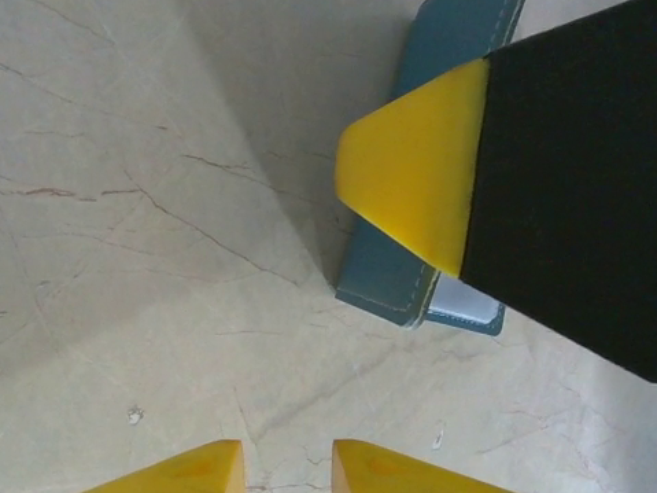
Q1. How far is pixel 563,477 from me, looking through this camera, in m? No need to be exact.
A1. 0.31 metres

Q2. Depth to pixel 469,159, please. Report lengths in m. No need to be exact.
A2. 0.09 metres

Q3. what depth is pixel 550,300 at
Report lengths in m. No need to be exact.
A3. 0.08 metres

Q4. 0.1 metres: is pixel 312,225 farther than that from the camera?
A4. yes

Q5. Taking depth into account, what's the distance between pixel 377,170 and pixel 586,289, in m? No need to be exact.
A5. 0.04 metres

